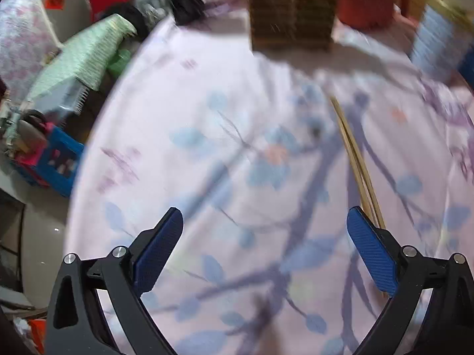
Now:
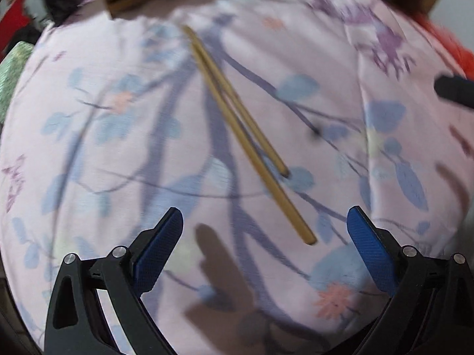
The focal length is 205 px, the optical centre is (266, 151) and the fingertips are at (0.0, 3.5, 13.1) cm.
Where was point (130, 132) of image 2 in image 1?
[284, 186]
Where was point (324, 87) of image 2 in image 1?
[425, 187]
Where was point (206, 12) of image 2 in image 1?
[346, 84]
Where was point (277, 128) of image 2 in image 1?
[391, 215]
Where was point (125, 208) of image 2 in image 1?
[267, 247]
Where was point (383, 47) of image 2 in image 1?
[469, 153]
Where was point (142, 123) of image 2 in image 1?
[295, 182]
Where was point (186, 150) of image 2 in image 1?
[329, 216]
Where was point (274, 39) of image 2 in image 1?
[397, 132]
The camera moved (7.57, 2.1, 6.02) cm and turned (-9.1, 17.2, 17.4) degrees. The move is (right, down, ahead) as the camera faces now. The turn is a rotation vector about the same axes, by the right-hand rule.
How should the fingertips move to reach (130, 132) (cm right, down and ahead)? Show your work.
Same point in image 1: (284, 186)
Lens distortion: too large to triangulate
Depth by eye ≈ 14.4 cm
Right of the camera ≈ -11.4 cm
Down from the camera ≈ -1.7 cm
From the fingertips = (right, down, depth) − fingertips = (-11.4, -1.7, 14.4) − (0.0, 3.5, 13.1) = (-11.4, -5.2, 1.3) cm
Between the fingers? no
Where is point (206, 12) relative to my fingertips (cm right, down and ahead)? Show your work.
Same point in image 1: (346, 84)
Lens distortion: too large to triangulate
Depth by eye ≈ 21.8 cm
Right of the camera ≈ -8.0 cm
Down from the camera ≈ -18.7 cm
From the fingertips = (right, down, depth) − fingertips = (-8.0, -18.7, 21.8) − (0.0, 3.5, 13.1) = (-8.0, -22.2, 8.7) cm
Between the fingers? no
